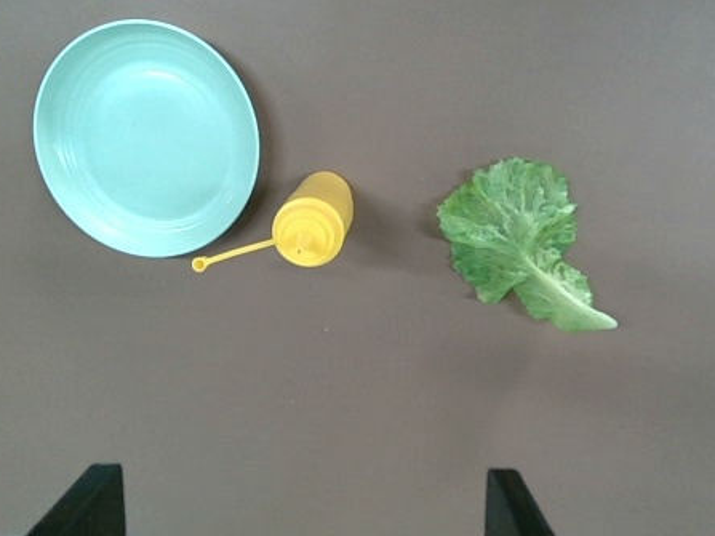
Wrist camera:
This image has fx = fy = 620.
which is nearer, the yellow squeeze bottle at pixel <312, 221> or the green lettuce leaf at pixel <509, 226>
the yellow squeeze bottle
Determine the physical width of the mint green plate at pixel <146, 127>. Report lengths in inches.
7.7 inches
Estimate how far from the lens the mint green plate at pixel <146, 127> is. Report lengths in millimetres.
539 millimetres
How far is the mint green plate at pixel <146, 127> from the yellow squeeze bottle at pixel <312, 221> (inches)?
8.8 inches
